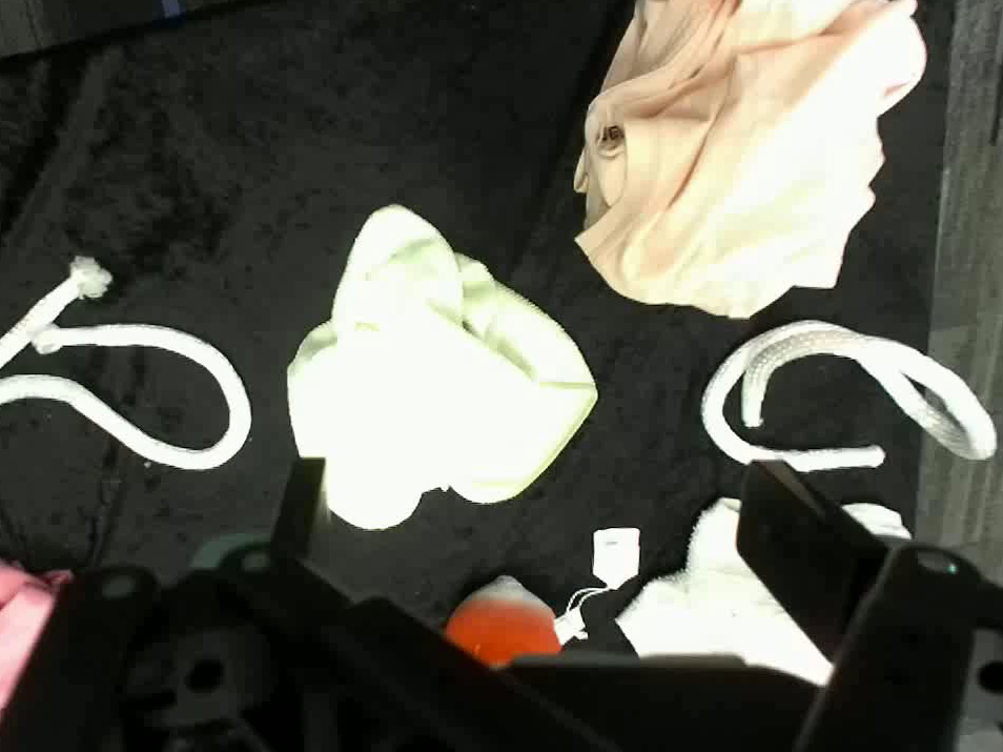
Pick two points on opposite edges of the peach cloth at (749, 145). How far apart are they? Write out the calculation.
Actual size ~ 16.0 cm
Endpoints: (587, 118), (880, 167)
Size in the image = sqrt((880 - 587)**2 + (167 - 118)**2) = 297 px
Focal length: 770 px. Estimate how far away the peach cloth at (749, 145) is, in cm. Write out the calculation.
Depth = focal length * actual size / size in the image = 770 * 16.0 / 297 = 41.5 cm
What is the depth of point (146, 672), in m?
0.098
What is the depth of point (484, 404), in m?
0.479
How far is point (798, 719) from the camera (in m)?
0.086
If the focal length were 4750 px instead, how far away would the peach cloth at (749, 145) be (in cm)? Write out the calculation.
Depth = focal length * actual size / size in the image = 4750 * 16.0 / 297 = 255.9 cm
